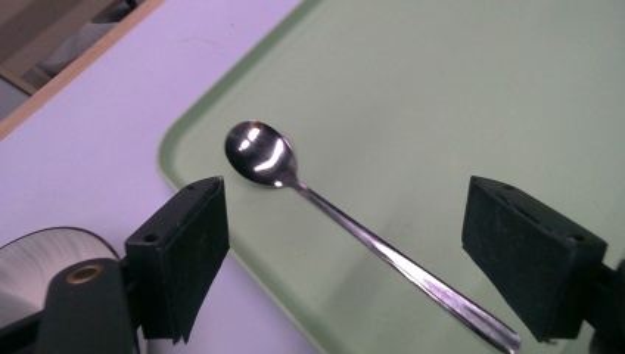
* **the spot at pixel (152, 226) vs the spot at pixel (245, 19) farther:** spot at pixel (245, 19)
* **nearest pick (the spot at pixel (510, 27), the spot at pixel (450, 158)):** spot at pixel (450, 158)
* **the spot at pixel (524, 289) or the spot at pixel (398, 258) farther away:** spot at pixel (398, 258)
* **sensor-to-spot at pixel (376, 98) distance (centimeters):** 21
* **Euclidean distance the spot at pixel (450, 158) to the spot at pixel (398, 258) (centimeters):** 6
